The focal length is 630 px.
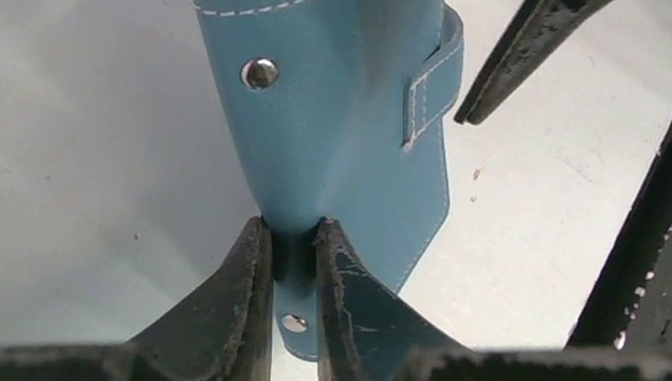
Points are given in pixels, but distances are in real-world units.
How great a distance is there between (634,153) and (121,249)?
0.611 ft

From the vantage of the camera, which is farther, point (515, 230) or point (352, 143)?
point (515, 230)

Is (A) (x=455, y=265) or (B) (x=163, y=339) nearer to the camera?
(B) (x=163, y=339)

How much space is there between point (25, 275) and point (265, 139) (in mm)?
97

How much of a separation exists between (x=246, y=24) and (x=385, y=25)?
3.8 centimetres

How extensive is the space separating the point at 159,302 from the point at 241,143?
0.08 metres

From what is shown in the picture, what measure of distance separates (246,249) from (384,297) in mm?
35

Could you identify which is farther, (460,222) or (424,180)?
(460,222)

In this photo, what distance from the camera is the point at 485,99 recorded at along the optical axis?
4.62 inches

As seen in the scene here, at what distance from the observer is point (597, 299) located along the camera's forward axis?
0.738 feet

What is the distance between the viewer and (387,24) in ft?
0.44

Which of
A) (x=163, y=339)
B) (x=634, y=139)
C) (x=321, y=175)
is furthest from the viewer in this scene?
(x=634, y=139)

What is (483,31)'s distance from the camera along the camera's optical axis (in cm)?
23.4

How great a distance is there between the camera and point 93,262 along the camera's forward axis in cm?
18.1

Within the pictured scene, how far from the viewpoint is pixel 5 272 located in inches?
6.83

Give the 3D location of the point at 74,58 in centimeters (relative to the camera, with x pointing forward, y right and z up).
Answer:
(19.1, -8.2, 4.1)

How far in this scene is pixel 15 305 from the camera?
17.3 centimetres

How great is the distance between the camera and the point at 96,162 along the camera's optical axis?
0.612ft

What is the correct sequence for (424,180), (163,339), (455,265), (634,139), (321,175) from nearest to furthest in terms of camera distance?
1. (163,339)
2. (321,175)
3. (424,180)
4. (455,265)
5. (634,139)

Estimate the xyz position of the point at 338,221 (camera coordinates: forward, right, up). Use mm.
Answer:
(145, 0, -7)

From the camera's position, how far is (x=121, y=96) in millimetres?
193

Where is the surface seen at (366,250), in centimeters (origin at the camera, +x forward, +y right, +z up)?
(16.2, 0.8, -1.5)

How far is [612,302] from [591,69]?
0.09 metres
